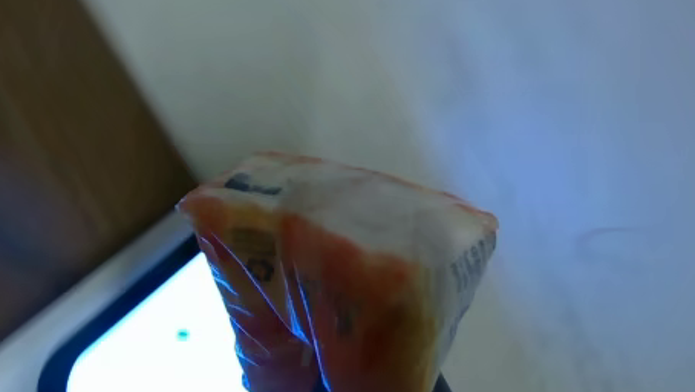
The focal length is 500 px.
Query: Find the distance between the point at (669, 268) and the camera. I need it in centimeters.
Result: 16.5 cm
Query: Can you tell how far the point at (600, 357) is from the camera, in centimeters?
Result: 18.5 cm
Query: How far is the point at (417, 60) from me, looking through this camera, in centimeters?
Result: 17.6 cm
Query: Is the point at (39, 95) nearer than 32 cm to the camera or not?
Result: yes
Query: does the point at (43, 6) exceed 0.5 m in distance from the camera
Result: no
